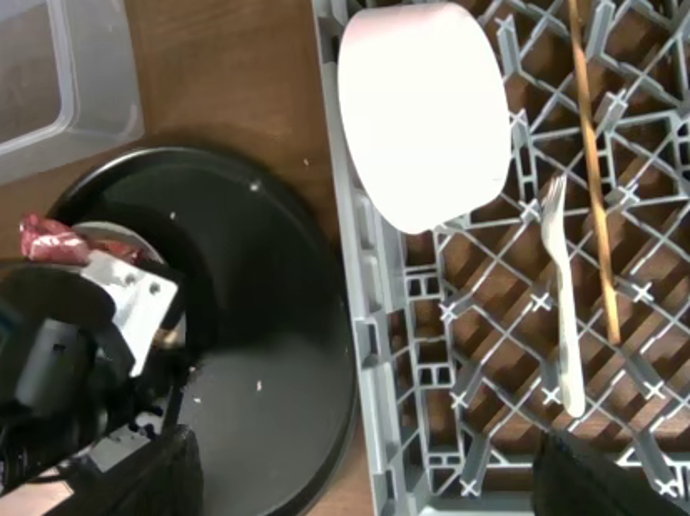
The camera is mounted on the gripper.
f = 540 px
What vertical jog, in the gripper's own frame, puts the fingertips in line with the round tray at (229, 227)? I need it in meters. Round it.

down 0.10 meters

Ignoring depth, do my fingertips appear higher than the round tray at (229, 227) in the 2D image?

no

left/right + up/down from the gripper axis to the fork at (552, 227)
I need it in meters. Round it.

right 0.12 meters; down 0.06 meters

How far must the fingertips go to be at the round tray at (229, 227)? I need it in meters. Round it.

0.40 meters

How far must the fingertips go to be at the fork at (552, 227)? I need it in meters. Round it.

0.30 meters

